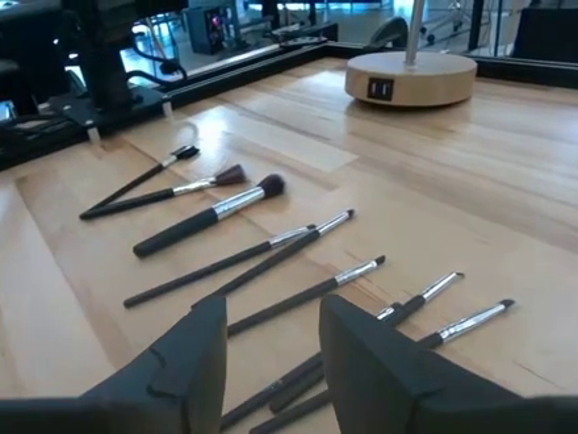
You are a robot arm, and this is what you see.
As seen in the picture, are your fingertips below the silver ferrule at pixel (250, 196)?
yes
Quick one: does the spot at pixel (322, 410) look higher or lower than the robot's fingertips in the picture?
lower
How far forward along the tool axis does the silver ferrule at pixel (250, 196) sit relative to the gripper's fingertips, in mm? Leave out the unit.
240
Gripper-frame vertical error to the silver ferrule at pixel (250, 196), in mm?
down 33
